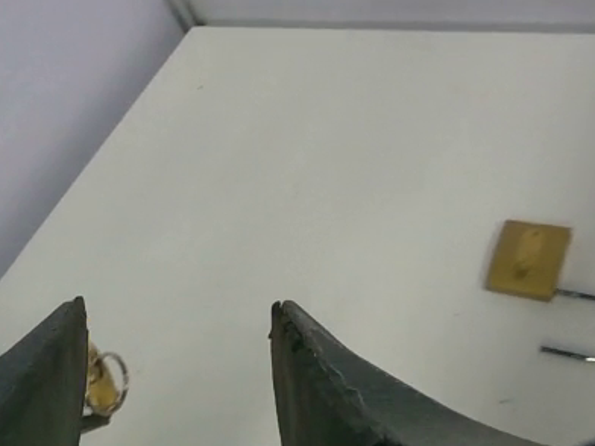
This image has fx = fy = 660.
<question>In this picture, how far from the camera is the spot at pixel 524,111 in m? A rough figure will do.</question>
<answer>Maybe 0.68m.</answer>
<question>Where along the depth axis is the spot at pixel 0,18, counting from the camera in m? A rough figure will do.</question>
<answer>Its depth is about 0.77m.</answer>
<question>how far away is the spot at pixel 182,144 from the camera in this shot
[m] A rough figure will do.</question>
<answer>Roughly 0.83m.</answer>
<question>Is the spot at pixel 290,182 nearer to the point the photo was taken from than the spot at pixel 220,82?</question>
<answer>Yes.</answer>
<question>What's the depth to the spot at pixel 525,369 in m? A rough figure will do.</question>
<answer>Approximately 0.52m.</answer>
<question>How much is the distance from the spot at pixel 182,144 to the spot at pixel 524,111 in m? A rough figure will do.</question>
<answer>0.39m</answer>
<question>Estimate how far the spot at pixel 339,326 lies from the spot at pixel 525,369 in the physical scene. [m] A rough figure will do.</question>
<answer>It's about 0.15m.</answer>
<question>The spot at pixel 339,326 closer than 0.2m to the lens?</question>
<answer>No.</answer>
